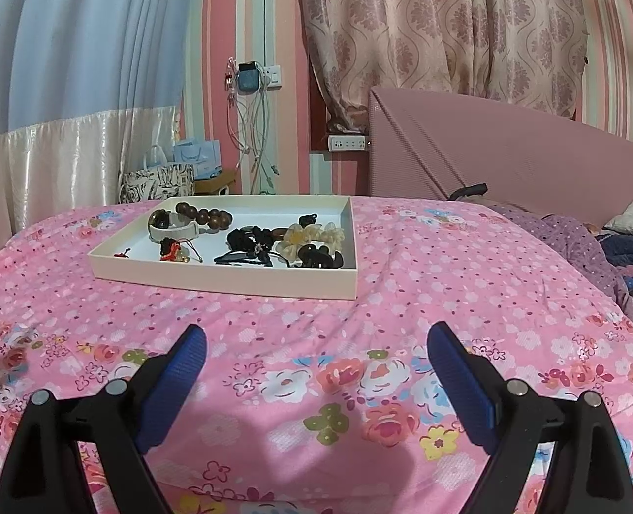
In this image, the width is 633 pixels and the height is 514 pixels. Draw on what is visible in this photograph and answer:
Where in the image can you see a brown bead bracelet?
(203,215)

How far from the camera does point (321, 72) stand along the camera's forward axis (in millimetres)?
971

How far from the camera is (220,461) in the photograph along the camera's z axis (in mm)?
138

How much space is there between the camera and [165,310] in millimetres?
270

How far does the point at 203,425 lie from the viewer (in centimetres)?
16.0

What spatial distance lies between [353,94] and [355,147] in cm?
21.8

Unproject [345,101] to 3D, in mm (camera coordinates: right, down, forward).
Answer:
(112, -595, 1056)

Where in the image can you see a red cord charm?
(173, 251)

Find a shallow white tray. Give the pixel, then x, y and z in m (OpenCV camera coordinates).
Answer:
[225, 281], at (-0.091, 0.025, 0.294)

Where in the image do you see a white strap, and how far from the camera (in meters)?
(169, 227), 0.416 meters

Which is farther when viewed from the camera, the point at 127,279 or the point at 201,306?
the point at 127,279

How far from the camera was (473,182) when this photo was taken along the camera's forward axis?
1044mm

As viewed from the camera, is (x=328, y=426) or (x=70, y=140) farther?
(x=70, y=140)

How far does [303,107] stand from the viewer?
3.534 ft

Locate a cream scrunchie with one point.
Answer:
(314, 234)

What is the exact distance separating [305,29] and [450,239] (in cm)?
100.7

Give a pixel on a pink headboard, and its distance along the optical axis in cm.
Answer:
[511,158], 101.1 cm

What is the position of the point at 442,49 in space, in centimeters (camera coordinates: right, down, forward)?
(49.2, -79.6, 90.0)

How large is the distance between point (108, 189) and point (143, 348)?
66.4 cm

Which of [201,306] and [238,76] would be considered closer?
[201,306]

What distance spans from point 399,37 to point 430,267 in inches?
41.79

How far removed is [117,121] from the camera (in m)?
0.635

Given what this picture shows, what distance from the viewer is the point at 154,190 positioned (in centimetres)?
80.2
